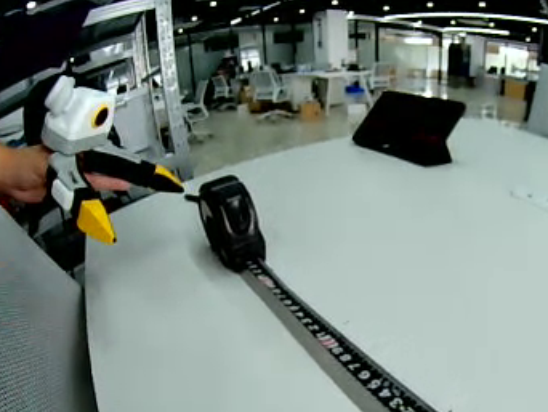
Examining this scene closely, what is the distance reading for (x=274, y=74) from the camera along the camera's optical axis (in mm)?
4994

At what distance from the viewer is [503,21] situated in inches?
170.54

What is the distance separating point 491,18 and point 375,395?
656.6 cm

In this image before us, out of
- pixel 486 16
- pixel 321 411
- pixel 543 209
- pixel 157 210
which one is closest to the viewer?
pixel 321 411

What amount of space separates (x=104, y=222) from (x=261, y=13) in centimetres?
624.0

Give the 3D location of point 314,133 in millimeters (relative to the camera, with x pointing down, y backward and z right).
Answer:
(-773, -3558, 408)

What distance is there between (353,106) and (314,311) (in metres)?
4.596

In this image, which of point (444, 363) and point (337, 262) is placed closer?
point (444, 363)

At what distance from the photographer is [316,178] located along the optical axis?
0.536m

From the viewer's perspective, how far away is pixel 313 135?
352.2 cm

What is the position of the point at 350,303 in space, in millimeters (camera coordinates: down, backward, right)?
(81, -269, 63)

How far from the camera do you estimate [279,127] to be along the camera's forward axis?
4041mm

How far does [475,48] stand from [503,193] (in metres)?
5.932

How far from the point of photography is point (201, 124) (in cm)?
492.3

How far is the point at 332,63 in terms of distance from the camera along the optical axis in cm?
526.9

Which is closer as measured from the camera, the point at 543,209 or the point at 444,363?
the point at 444,363

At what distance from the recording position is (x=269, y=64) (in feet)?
18.377

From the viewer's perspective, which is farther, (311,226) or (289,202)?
(289,202)

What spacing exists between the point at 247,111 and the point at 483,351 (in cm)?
522.8

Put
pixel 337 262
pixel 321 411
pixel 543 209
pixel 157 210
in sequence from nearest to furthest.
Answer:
1. pixel 321 411
2. pixel 337 262
3. pixel 543 209
4. pixel 157 210

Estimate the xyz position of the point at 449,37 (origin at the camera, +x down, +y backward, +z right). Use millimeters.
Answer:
(-3165, -4948, 2842)

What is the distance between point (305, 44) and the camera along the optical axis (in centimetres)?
566.5

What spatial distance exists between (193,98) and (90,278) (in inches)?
220.59
